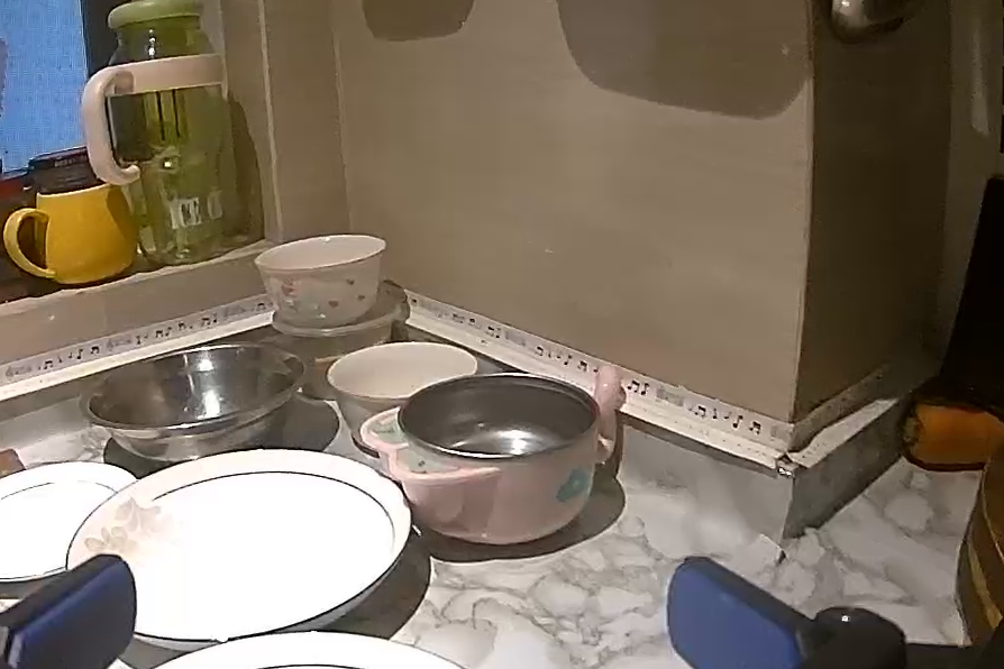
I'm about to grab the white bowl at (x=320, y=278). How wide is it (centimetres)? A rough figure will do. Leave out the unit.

9

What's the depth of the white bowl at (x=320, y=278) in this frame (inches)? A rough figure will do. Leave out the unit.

26

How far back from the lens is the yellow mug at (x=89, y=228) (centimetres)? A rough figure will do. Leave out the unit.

66

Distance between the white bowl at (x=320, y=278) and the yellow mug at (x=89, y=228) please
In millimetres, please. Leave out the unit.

203

